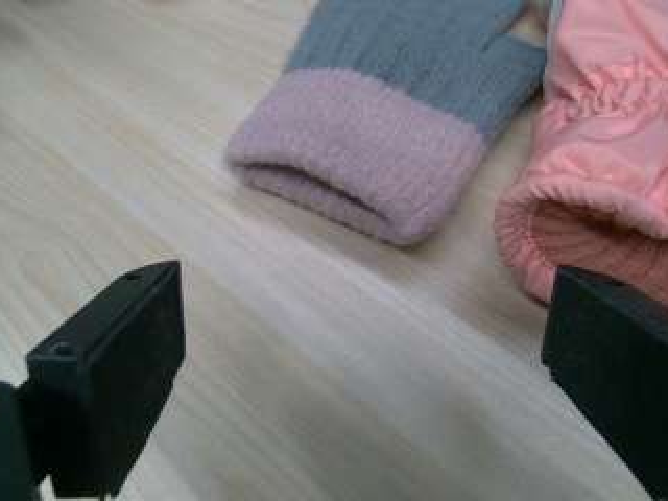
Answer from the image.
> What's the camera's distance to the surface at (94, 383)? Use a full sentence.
From the viewpoint of this photo, the surface at (94, 383) is 6.0 cm away.
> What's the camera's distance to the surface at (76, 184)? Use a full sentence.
From the viewpoint of this photo, the surface at (76, 184) is 17.1 cm away.
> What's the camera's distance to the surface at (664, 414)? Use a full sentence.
From the viewpoint of this photo, the surface at (664, 414) is 6.6 cm away.
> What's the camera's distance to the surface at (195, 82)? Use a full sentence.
From the viewpoint of this photo, the surface at (195, 82) is 19.8 cm away.
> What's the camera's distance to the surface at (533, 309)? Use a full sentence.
From the viewpoint of this photo, the surface at (533, 309) is 14.1 cm away.
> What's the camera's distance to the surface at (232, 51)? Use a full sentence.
From the viewpoint of this photo, the surface at (232, 51) is 20.7 cm away.
